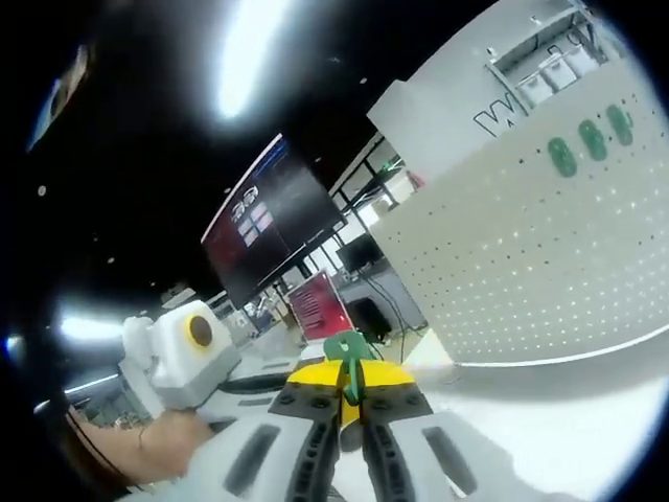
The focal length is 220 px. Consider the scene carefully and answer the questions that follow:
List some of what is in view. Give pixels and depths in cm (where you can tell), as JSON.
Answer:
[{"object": "table", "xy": [564, 418]}, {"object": "pegboard", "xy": [533, 251], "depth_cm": 20.6}]

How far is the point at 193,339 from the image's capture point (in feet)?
0.376

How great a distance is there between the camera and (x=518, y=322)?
0.853ft

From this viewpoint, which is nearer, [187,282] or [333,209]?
[333,209]

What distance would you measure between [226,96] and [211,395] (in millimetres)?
2129

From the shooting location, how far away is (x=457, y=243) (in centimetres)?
29.1

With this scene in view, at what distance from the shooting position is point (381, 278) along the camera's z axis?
101.57 inches

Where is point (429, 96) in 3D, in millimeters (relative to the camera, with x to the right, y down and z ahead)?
(990, -1945, 2035)

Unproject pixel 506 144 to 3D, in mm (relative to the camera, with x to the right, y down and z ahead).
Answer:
(176, -124, 175)

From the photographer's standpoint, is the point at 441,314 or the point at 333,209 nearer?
the point at 441,314

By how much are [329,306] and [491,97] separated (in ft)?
8.777

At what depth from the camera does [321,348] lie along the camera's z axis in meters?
0.770

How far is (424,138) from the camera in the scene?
234.0 cm

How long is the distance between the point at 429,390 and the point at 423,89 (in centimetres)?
295.4

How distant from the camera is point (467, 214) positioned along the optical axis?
0.848 feet

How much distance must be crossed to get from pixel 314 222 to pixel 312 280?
0.241 m

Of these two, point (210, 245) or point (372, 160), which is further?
point (372, 160)

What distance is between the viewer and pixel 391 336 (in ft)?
8.549
